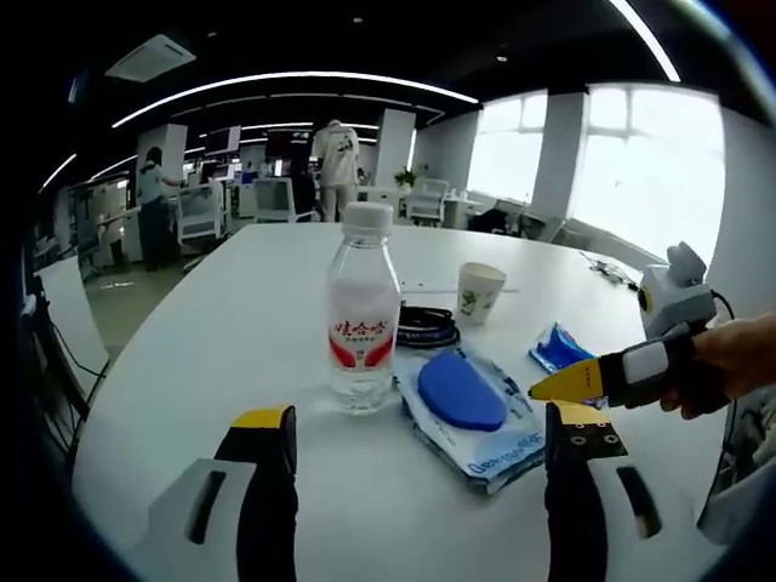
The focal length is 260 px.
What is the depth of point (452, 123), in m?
4.438
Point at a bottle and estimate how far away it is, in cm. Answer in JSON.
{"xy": [365, 291], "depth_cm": 16.0}
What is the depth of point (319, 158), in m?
2.170
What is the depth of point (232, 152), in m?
2.103
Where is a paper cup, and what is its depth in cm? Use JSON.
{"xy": [480, 281], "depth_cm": 35.2}
